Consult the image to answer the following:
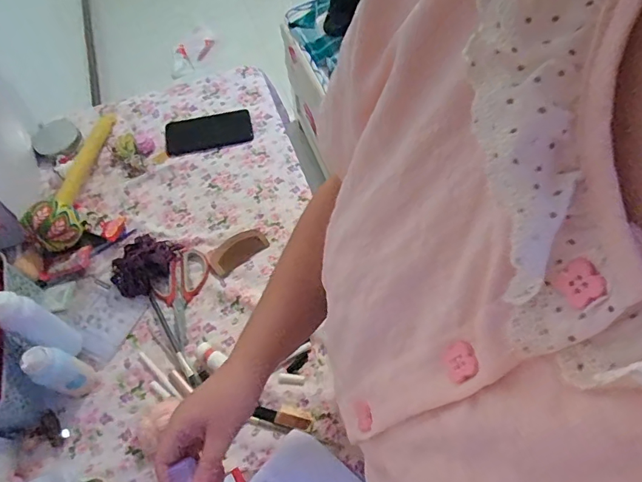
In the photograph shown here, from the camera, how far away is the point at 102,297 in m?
0.65

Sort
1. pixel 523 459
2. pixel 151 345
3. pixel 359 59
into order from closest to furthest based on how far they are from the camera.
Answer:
pixel 523 459 < pixel 359 59 < pixel 151 345

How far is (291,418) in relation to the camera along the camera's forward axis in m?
0.56

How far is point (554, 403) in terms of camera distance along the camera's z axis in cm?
16.2

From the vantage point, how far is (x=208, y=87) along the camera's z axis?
86.3cm

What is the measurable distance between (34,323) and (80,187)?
31.1 cm

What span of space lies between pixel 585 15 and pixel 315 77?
44.88 inches

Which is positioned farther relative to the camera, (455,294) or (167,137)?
(167,137)

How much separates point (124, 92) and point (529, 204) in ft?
9.33

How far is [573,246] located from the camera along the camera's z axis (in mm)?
161

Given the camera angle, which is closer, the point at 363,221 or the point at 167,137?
the point at 363,221

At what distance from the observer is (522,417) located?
0.554ft

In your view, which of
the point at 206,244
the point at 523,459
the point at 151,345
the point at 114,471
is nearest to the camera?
the point at 523,459

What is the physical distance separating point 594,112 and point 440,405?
13.3 cm

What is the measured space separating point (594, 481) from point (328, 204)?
29.7 cm

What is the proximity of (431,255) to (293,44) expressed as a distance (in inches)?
47.73

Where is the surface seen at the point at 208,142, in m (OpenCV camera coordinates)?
(-0.203, -0.176, 0.795)

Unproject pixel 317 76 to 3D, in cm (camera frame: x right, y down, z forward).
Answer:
(-0.9, -45.5, 122.1)

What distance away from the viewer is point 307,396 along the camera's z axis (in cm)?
57.2

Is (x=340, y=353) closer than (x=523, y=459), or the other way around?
(x=523, y=459)

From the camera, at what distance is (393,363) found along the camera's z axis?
0.23 m

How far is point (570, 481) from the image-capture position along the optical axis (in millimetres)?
156

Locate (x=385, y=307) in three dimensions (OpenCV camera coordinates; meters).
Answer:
(0.033, 0.034, 0.228)
